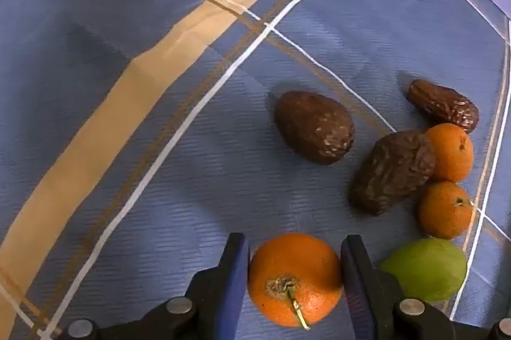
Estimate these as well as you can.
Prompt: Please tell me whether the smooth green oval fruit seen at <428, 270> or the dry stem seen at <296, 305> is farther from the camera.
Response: smooth green oval fruit

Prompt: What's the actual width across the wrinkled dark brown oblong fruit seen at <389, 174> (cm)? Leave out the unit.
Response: 3.8

